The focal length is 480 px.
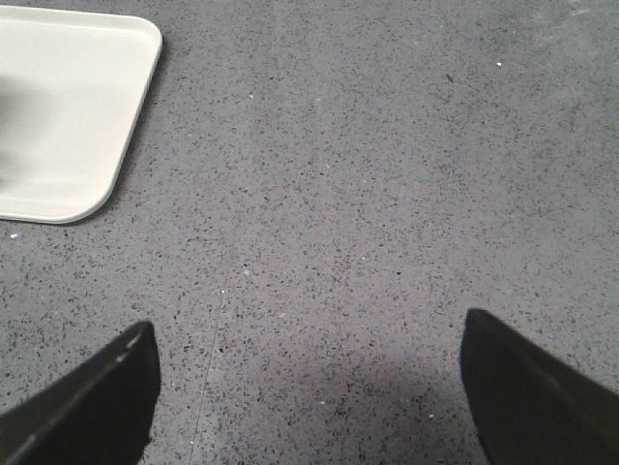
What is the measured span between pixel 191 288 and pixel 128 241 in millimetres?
60

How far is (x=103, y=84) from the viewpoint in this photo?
1.360 feet

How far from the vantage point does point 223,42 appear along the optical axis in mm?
450

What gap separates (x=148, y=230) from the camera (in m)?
0.345

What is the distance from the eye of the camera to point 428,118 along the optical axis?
41.0 cm

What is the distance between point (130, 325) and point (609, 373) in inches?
12.11

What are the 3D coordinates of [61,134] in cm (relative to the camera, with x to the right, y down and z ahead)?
(-19.7, -7.0, 38.6)

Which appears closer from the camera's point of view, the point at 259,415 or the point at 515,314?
the point at 259,415

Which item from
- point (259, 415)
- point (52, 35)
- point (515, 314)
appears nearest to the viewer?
point (259, 415)

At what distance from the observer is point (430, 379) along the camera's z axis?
299 millimetres

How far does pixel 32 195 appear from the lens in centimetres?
35.5

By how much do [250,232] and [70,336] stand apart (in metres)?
0.133

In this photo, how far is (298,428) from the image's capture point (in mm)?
281

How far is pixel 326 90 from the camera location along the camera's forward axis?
0.423m

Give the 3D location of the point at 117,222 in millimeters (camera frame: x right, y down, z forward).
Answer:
(-137, 1, 347)

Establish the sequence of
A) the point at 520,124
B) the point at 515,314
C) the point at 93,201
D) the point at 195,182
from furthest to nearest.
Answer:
the point at 520,124
the point at 195,182
the point at 93,201
the point at 515,314

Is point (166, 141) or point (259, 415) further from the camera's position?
point (166, 141)

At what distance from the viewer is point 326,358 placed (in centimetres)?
30.2

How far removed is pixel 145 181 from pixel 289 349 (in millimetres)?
170

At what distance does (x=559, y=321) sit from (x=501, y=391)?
0.261 meters

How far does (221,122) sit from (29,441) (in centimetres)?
35.2

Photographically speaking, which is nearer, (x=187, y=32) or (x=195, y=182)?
(x=195, y=182)

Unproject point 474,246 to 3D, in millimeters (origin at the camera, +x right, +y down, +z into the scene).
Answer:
(122, 18, 348)
